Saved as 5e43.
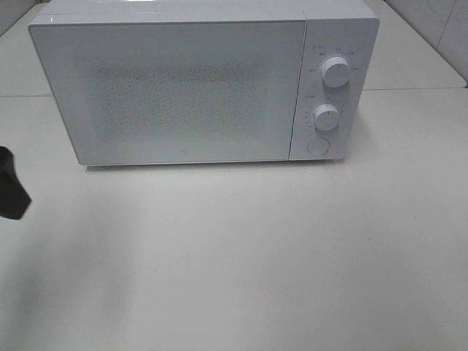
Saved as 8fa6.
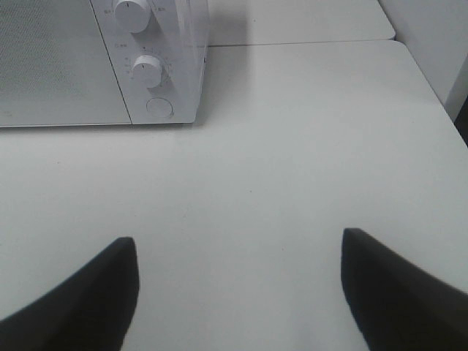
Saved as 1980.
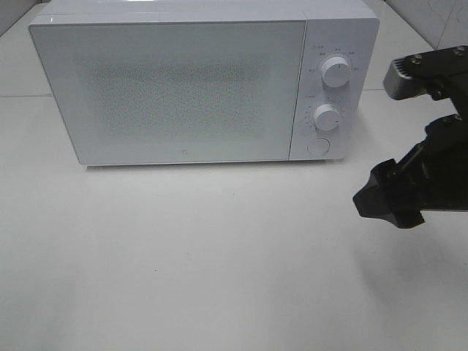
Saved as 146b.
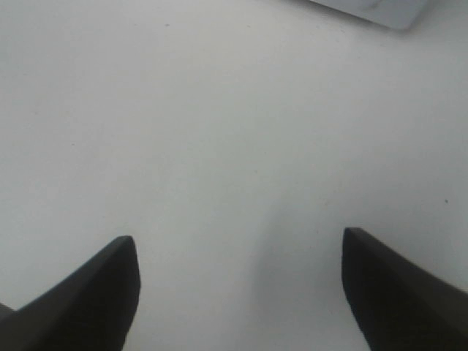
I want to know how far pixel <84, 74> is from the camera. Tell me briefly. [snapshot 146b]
The distance between the lens and pixel <84, 74> is 31.3 cm.
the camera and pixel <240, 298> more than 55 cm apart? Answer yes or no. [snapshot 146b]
no
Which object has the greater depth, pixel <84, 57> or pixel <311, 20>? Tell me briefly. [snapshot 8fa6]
Between pixel <84, 57> and pixel <311, 20>, the object deeper in the scene is pixel <311, 20>.
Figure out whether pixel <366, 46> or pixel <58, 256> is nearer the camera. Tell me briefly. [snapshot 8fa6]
Between pixel <58, 256> and pixel <366, 46>, the one more in the foreground is pixel <58, 256>.
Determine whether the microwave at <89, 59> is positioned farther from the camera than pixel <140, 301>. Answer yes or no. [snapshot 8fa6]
yes
